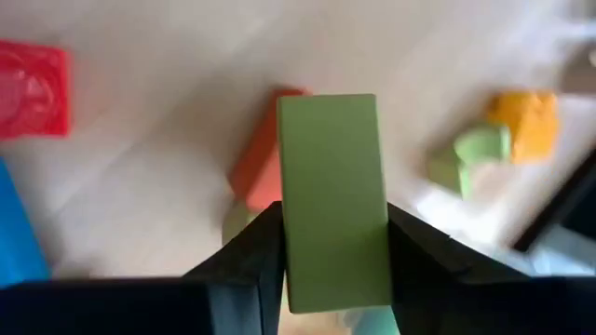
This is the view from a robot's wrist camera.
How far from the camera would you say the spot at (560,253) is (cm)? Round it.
39 cm, roughly.
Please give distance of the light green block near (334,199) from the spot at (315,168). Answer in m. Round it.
approx 0.01 m
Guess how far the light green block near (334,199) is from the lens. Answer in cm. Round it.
Somewhere near 8 cm.
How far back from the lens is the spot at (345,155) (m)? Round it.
I'd say 0.08 m.
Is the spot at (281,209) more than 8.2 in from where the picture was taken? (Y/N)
N.
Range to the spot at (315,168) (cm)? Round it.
That's 8 cm.
